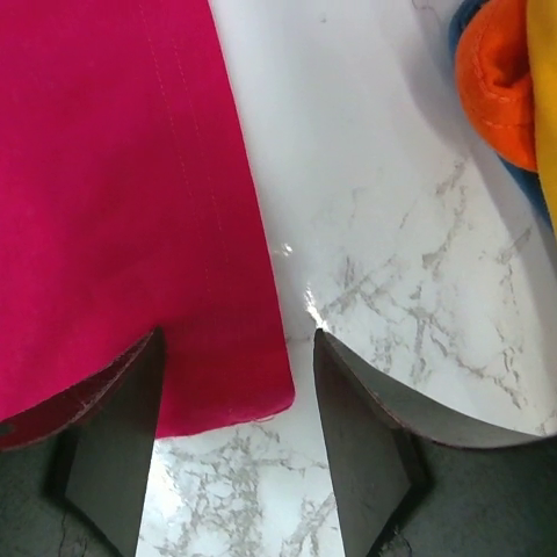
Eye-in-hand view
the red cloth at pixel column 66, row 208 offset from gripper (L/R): Left: 2.1in.
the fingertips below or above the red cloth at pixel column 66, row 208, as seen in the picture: Below.
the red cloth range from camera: 5.7in.
